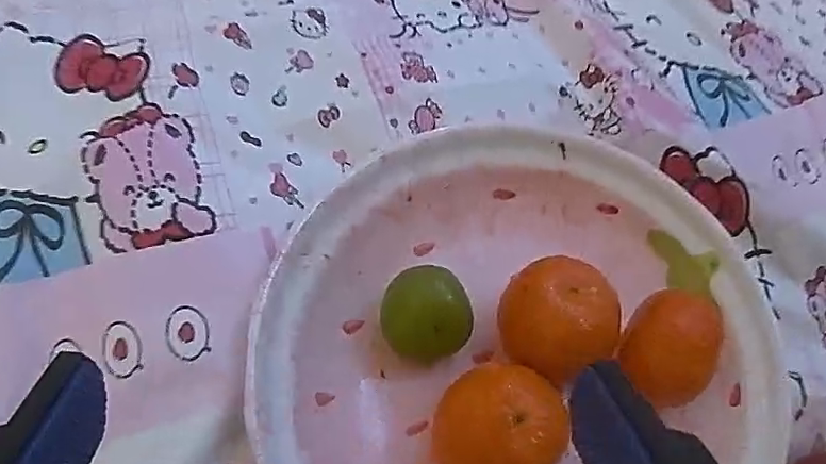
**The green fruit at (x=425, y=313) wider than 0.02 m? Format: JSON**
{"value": true}

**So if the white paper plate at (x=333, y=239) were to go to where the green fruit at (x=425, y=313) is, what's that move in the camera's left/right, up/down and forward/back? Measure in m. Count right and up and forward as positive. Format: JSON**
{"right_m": 0.030, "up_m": -0.023, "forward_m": -0.019}

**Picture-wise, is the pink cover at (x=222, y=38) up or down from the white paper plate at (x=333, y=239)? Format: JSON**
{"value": "up"}

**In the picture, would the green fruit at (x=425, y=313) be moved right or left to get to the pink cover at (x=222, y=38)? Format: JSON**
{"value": "left"}

